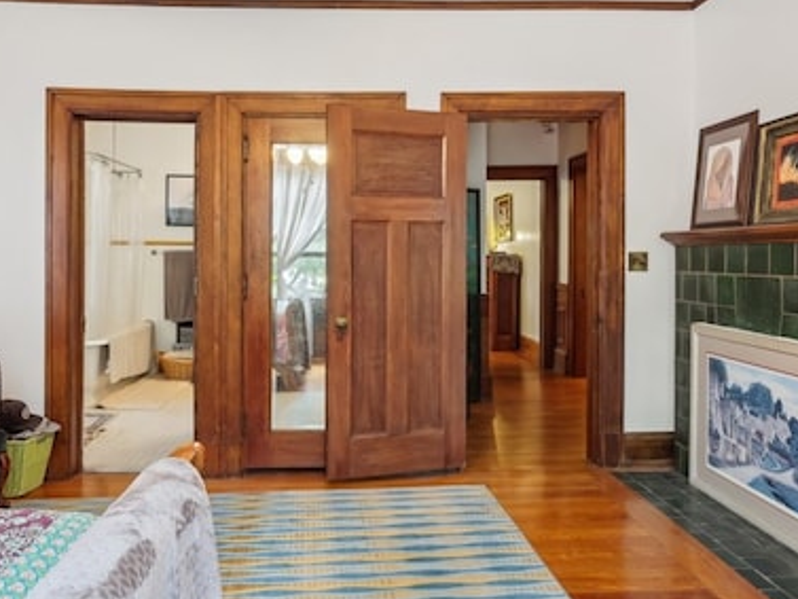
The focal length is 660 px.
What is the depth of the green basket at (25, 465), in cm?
338.1
